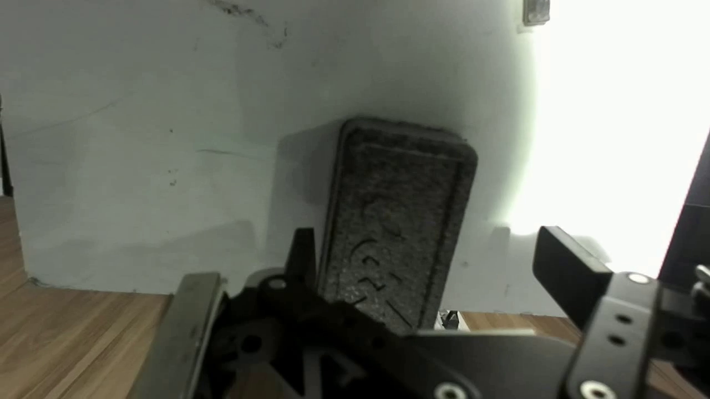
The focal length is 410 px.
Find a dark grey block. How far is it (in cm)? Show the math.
Position in the image: (405, 164)
Opposite edges: (328, 214), (457, 238)
Apparent size = √((457 − 328)² + (238 − 214)²) = 131 px
True size ≈ 5.3 cm
Depth = focal length × true size / apparent size = 410 × 5.3 / 131 = 16.6 cm
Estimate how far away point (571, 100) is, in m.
0.17
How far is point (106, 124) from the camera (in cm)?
17.1
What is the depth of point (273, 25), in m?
0.16
